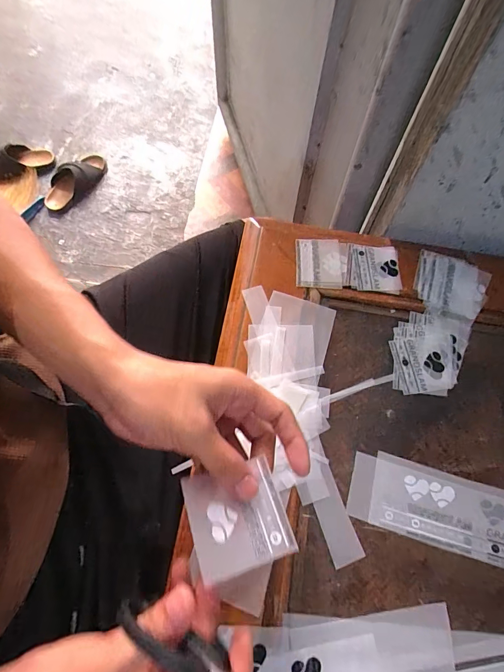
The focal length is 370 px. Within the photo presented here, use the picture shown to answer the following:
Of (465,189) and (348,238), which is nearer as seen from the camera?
(465,189)

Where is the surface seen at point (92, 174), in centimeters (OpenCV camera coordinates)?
(-54.6, -55.6, 125.5)

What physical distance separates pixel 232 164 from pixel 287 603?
1248 millimetres

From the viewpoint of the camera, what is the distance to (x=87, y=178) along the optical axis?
1226 mm

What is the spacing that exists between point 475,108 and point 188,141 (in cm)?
123.6

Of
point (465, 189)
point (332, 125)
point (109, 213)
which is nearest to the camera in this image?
point (465, 189)

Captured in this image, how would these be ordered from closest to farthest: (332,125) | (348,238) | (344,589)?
(344,589), (348,238), (332,125)

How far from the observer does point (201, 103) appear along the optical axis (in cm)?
139.4

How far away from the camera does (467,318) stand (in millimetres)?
395

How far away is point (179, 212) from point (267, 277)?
2.931 feet

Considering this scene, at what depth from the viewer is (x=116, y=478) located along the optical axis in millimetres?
363

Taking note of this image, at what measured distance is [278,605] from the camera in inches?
11.72

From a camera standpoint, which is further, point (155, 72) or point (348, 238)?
point (155, 72)

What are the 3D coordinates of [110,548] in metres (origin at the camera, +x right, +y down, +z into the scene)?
(-0.134, 0.202, 0.347)

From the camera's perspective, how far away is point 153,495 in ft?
1.20

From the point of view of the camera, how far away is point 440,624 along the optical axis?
292 millimetres

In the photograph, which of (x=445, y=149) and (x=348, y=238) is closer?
(x=445, y=149)

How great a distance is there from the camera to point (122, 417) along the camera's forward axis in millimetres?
240

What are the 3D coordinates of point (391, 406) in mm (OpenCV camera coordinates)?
(148, 75, 389)

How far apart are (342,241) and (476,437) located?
259mm

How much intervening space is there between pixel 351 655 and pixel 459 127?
0.44 m

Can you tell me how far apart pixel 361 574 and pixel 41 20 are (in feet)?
7.99

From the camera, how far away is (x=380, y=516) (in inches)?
12.79
